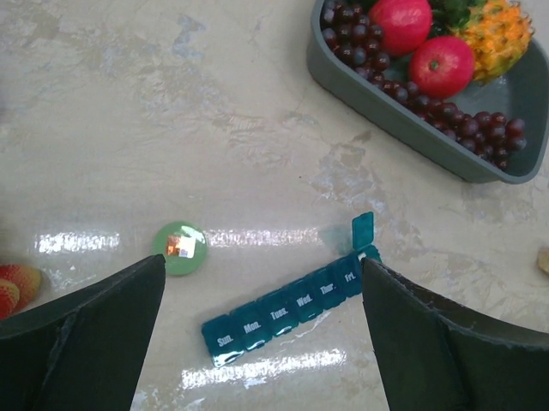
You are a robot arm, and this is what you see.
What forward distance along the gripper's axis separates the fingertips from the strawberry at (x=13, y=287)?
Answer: roughly 3.2 cm
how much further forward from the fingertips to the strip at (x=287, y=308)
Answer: roughly 5.9 cm
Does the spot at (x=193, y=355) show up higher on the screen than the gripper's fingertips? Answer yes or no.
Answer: no
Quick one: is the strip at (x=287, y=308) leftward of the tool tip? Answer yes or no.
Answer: no
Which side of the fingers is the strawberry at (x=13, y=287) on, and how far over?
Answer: 17.5 cm left
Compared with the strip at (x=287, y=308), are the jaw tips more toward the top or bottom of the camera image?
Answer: top
